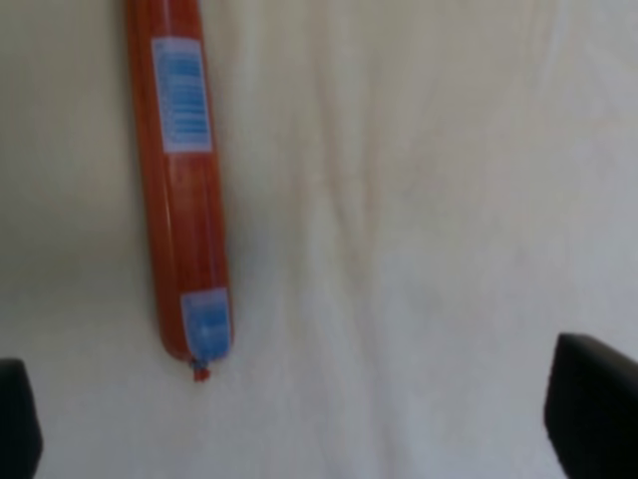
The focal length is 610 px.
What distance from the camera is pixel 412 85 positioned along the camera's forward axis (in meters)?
0.244

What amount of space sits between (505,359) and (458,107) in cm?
10.3

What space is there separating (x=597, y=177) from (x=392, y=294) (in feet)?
0.314

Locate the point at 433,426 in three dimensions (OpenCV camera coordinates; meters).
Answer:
(0.043, 0.069, 0.244)

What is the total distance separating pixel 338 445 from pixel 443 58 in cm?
15.9

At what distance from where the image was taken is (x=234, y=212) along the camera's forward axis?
24.0cm

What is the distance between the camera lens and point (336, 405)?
0.242 meters

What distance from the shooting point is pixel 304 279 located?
241 mm

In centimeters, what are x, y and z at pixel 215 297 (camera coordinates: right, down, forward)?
(-3.9, 1.6, 22.1)

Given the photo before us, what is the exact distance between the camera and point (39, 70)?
23.6cm

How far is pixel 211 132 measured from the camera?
223mm

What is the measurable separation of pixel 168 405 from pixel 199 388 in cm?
1.3

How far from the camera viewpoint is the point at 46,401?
0.235m

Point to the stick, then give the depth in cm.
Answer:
(182,201), 21.6 cm

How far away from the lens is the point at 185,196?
0.216 metres
